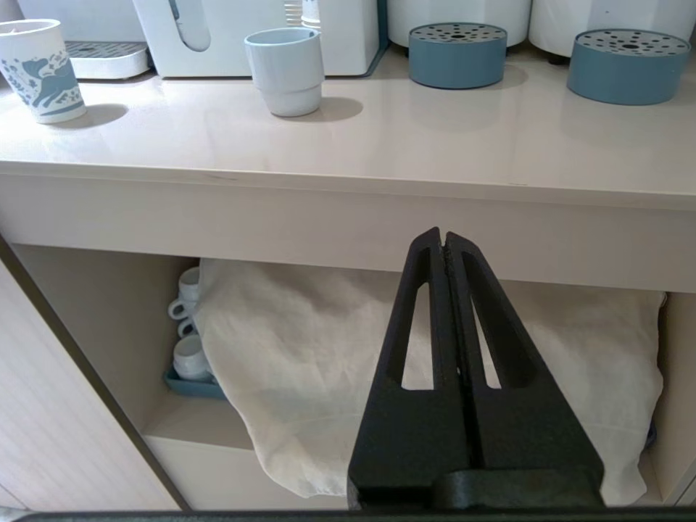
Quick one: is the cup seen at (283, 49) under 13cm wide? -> yes
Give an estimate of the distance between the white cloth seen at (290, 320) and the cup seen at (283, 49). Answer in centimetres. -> 41.2
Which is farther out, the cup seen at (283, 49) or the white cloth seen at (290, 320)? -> white cloth
